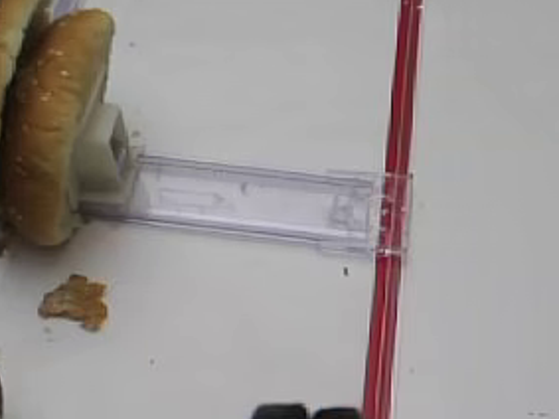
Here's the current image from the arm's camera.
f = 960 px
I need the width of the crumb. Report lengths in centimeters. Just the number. 2.0
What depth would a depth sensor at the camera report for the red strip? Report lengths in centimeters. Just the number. 34.0
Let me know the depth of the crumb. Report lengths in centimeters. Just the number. 30.1
